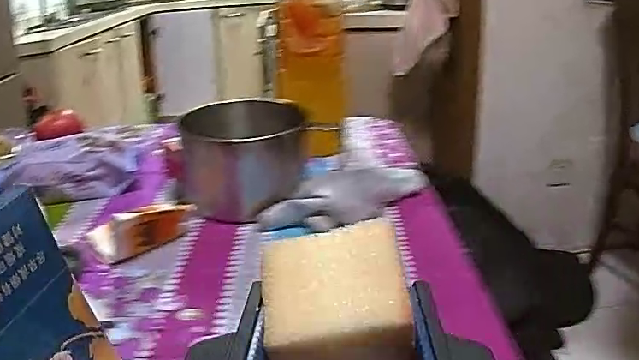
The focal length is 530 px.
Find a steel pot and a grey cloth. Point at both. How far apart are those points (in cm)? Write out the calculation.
Steel pot: at (244, 148), depth ≈ 48.1 cm
Grey cloth: at (348, 195), depth ≈ 49.4 cm
Gap across the image ≈ 10.6 cm
Depth gap = 49.4 - 48.1 = 1.3 cm
Distance = √(gap across the image² + depth gap²) = √(10.6² + 1.3²) = 10.7 cm
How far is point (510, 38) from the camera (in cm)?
147.3
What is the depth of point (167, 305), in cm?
38.3
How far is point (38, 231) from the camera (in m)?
0.17
